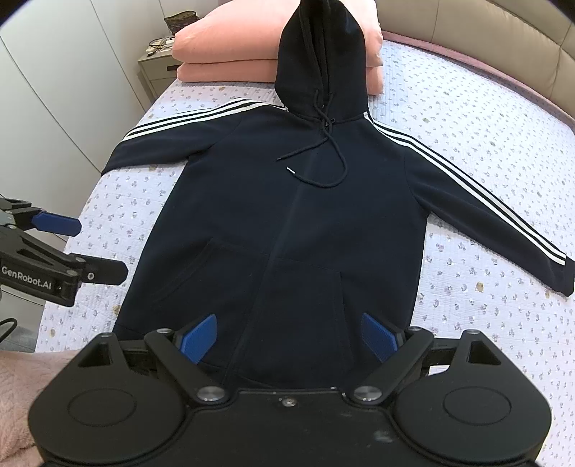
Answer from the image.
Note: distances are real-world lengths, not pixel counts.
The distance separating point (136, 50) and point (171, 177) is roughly 120.8 centimetres.
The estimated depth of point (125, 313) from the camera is 42.3 centimetres.
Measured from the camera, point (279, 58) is 53.4 centimetres away.
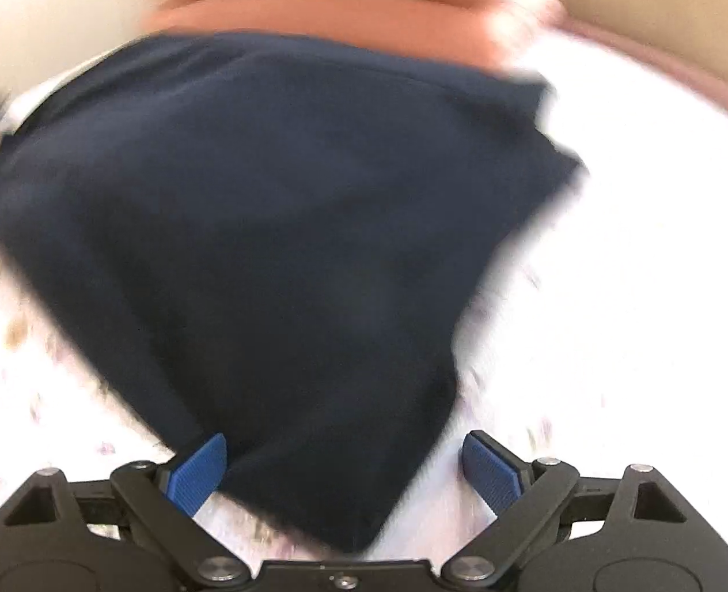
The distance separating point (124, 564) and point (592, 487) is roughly 9.5 centimetres.
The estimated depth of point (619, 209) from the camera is 25.2 centimetres.
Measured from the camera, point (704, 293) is 20.6 centimetres away.
